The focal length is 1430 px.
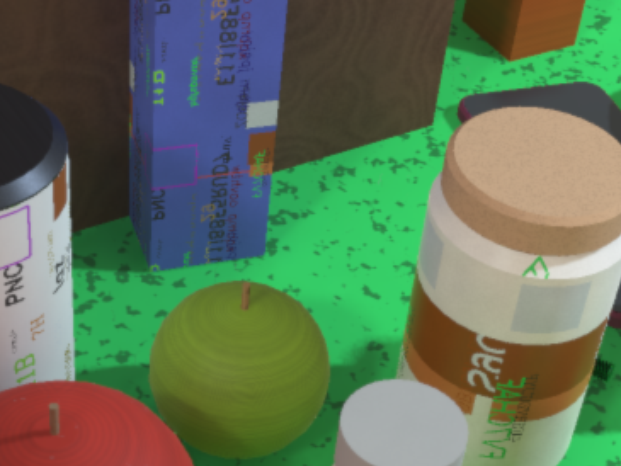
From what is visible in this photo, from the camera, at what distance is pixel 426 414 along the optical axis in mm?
333

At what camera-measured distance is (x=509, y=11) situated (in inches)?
27.35

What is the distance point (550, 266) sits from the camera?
42.4cm

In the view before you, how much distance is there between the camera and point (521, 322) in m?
0.435

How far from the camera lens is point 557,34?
28.02 inches

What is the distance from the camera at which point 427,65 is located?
631 mm

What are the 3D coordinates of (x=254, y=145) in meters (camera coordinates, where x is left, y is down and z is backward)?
(0.021, -0.032, -0.537)

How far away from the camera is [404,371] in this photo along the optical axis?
1.587 feet

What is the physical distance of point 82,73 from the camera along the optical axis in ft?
1.744

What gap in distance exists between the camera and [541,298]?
0.428m

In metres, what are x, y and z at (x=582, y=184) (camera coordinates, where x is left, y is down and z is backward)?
(-0.081, -0.015, -0.428)
